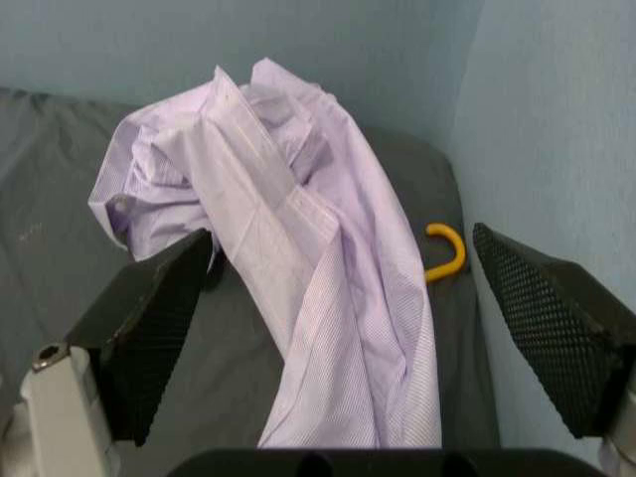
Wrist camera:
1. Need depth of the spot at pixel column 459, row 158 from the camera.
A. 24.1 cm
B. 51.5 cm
B.
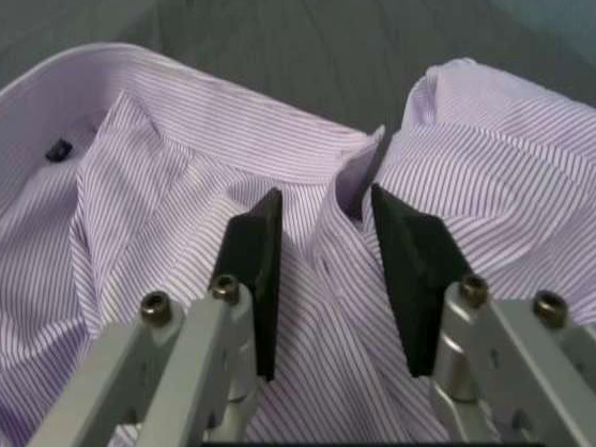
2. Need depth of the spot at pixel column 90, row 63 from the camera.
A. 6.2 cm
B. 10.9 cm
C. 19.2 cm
C.
